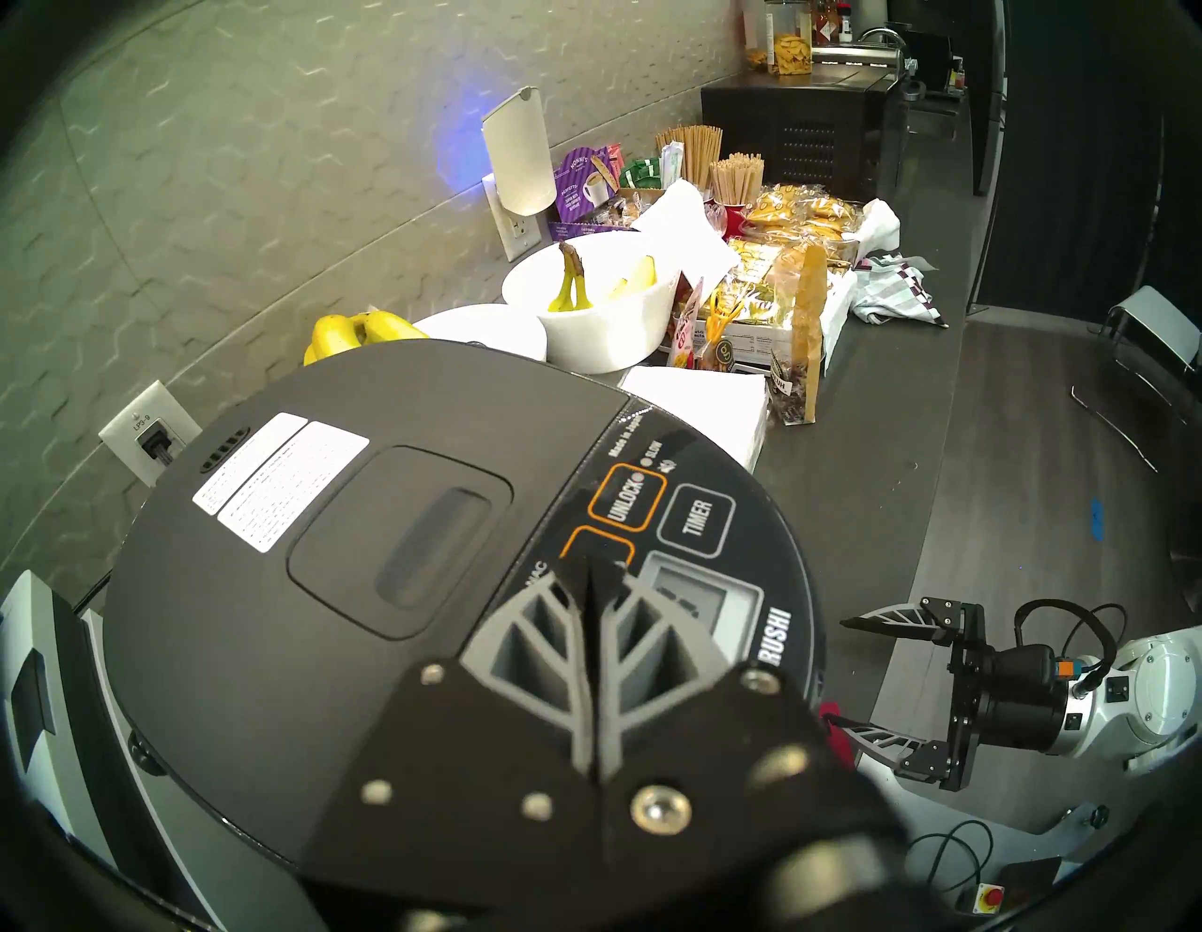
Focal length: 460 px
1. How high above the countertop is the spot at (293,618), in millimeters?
About 339 millimeters.
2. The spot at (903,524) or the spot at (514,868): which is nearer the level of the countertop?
The spot at (903,524).
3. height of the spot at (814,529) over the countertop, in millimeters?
About 0 millimeters.
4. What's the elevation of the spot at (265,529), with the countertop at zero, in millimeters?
About 342 millimeters.
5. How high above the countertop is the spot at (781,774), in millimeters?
About 365 millimeters.
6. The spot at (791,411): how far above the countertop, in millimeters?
About 22 millimeters.
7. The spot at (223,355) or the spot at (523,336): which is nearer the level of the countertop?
The spot at (523,336).
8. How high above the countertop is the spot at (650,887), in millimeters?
About 376 millimeters.
